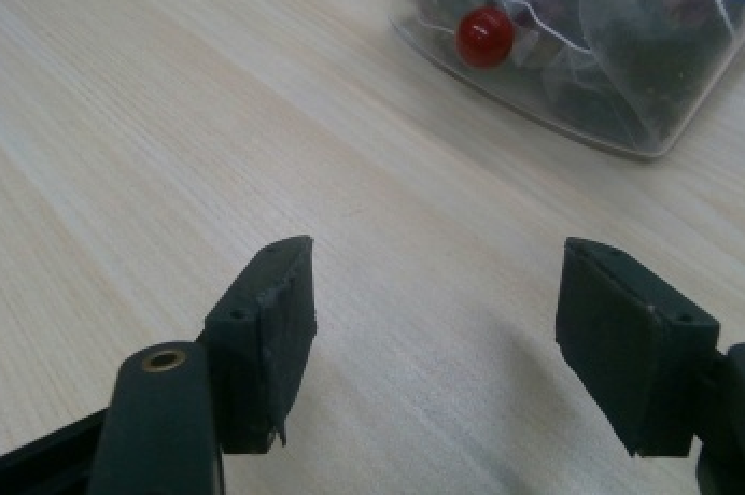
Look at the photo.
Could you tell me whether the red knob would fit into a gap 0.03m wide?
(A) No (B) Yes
(B)
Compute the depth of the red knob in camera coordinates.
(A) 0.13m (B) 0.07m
(A)
